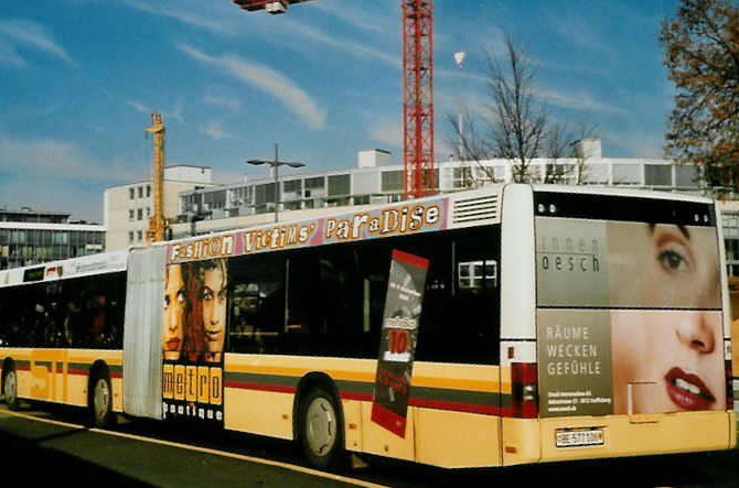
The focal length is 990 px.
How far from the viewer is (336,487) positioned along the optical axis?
9988 millimetres

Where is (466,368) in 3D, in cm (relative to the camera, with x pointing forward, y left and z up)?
(898, -87, -113)

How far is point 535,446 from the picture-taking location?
8.42 metres

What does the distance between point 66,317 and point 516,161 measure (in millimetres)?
13422

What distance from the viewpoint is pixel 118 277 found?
53.6ft

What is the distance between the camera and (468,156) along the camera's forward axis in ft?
90.8

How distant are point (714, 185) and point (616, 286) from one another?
60.4 ft

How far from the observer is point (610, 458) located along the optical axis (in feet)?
29.1

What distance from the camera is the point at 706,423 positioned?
9375 millimetres

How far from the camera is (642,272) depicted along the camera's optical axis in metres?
9.21

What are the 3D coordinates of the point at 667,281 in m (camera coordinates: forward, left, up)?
(9.36, -2.81, -0.35)

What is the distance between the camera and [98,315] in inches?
658

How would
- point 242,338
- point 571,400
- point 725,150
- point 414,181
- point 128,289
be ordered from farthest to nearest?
1. point 414,181
2. point 725,150
3. point 128,289
4. point 242,338
5. point 571,400

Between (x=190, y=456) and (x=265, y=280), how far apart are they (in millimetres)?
2444

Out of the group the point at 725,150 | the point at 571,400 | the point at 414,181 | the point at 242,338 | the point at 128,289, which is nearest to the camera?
the point at 571,400

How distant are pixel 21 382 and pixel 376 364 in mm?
11749

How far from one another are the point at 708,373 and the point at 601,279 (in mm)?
1538

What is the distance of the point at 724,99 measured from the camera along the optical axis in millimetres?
25723

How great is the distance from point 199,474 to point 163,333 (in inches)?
163

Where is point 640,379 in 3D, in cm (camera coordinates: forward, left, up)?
(903, -246, -123)

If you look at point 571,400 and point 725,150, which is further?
point 725,150

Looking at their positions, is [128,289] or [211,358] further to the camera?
[128,289]

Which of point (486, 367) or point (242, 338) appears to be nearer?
point (486, 367)
